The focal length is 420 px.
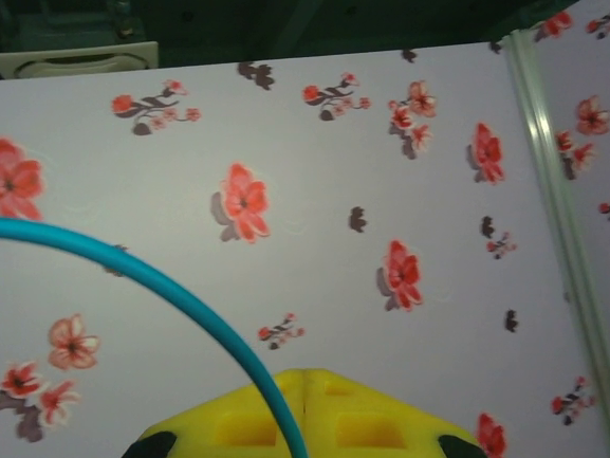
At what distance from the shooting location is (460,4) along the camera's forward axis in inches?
159.00

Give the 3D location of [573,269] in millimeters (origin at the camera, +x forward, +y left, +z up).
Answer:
(793, -514, -77)

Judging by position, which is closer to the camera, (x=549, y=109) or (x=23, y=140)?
(x=23, y=140)

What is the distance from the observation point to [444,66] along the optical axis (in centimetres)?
77.4

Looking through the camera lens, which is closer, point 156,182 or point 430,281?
point 156,182

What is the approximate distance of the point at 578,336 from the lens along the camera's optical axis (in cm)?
81.0

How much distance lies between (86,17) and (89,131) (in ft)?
8.13

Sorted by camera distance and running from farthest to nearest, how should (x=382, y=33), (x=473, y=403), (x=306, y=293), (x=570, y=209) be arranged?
(x=382, y=33) → (x=570, y=209) → (x=473, y=403) → (x=306, y=293)

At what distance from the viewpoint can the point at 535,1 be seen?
3768 millimetres

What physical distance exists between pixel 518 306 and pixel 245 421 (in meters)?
0.82

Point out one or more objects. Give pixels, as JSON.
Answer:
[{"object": "blue cable", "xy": [99, 253]}]

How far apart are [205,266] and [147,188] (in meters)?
0.13

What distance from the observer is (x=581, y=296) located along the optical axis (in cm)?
79.1

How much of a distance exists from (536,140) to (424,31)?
4.36 meters

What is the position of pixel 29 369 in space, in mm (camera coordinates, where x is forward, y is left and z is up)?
(491, 333, -170)

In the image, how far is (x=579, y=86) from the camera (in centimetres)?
74.3

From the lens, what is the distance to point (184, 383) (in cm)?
55.2

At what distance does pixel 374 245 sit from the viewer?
680 mm
